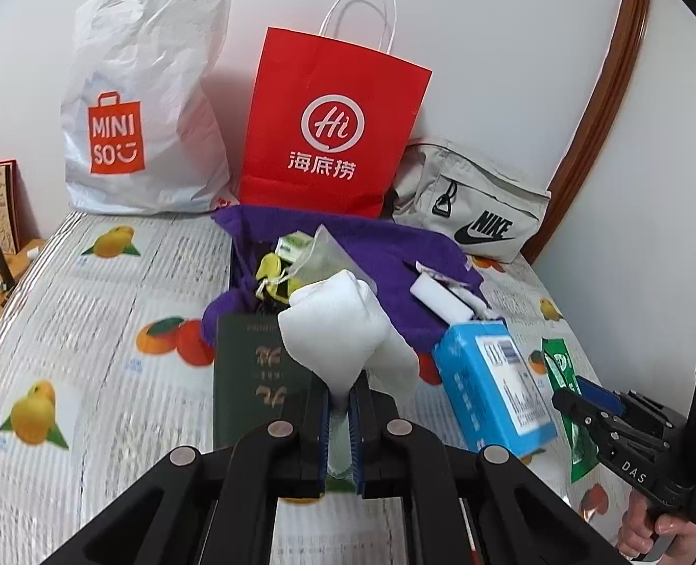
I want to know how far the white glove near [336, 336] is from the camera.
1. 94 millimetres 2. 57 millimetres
1. 94 millimetres
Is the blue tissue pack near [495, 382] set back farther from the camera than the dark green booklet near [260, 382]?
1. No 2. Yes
2. Yes
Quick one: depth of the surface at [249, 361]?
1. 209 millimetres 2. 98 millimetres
1. 209 millimetres
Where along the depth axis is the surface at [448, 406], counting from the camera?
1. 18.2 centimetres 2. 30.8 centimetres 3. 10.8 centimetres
2. 30.8 centimetres
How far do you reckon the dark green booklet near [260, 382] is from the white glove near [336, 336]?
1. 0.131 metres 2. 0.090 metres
1. 0.131 metres
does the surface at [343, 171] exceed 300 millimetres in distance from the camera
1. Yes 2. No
1. Yes
